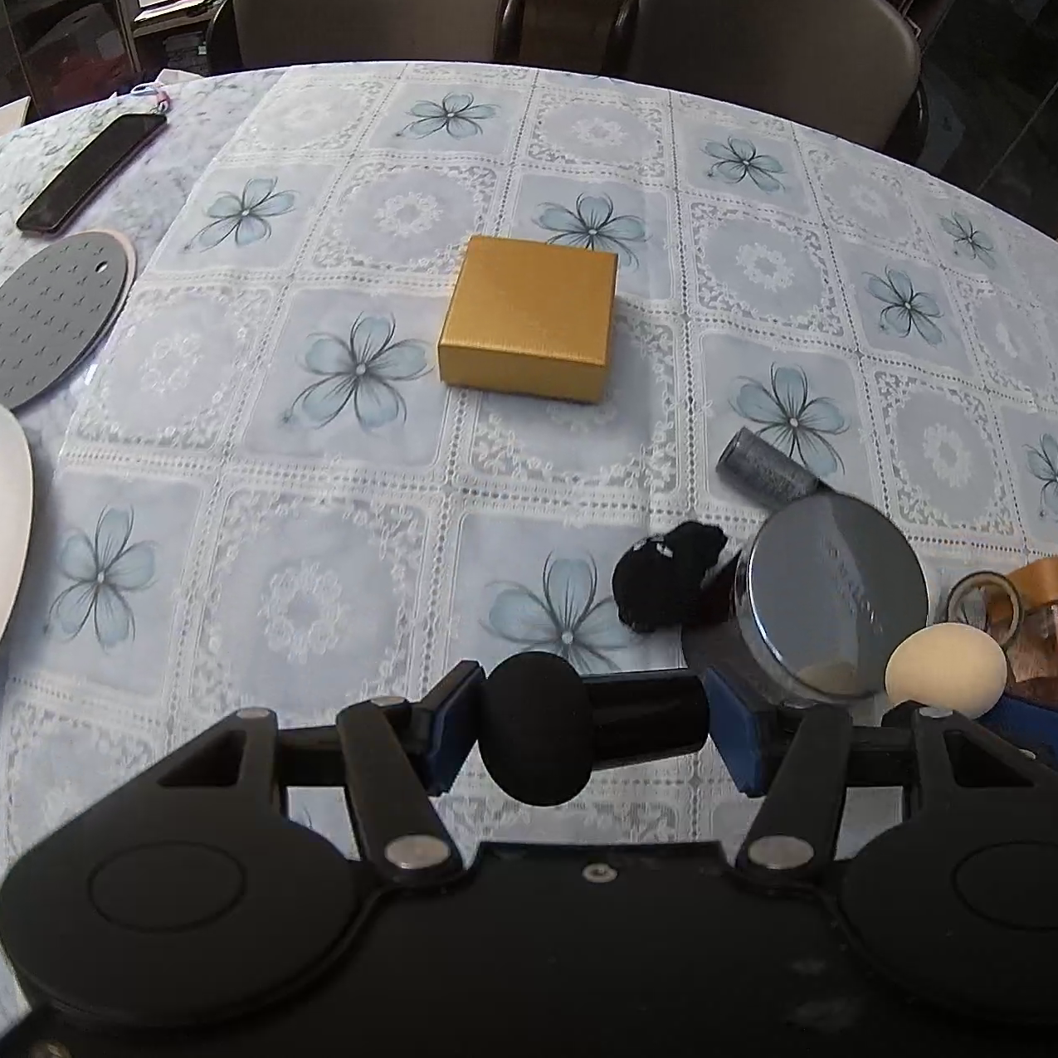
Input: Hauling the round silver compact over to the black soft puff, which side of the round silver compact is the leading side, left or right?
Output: left
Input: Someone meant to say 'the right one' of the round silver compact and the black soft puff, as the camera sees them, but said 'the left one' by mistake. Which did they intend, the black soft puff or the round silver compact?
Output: the round silver compact
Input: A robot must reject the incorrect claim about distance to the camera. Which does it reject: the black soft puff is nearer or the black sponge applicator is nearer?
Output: the black soft puff is nearer
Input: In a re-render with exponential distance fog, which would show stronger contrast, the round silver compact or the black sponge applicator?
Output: the black sponge applicator
